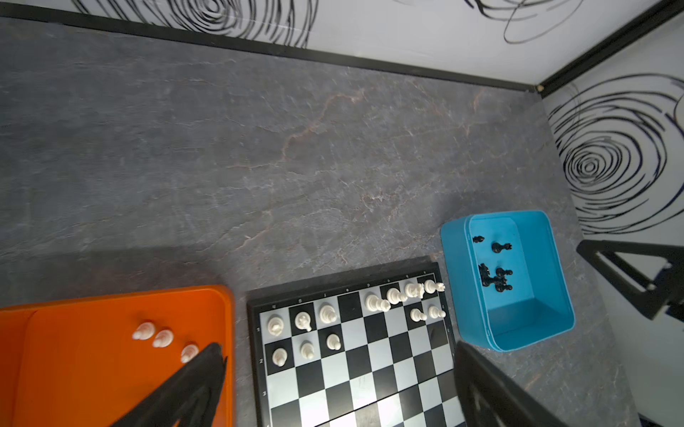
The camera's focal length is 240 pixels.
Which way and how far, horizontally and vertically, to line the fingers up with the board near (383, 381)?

Translate 5.8 cm right and 22.6 cm down.

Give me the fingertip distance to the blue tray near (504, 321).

43.3 cm in a straight line.

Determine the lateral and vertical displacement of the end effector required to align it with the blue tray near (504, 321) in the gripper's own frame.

In the gripper's frame, pointing the fingers straight at the blue tray near (504, 321) calls for a shift of 28.3 cm right and 24.0 cm down.

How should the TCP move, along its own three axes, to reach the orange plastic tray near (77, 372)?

Go 25.2 cm left, 14.1 cm down and 8.5 cm forward.

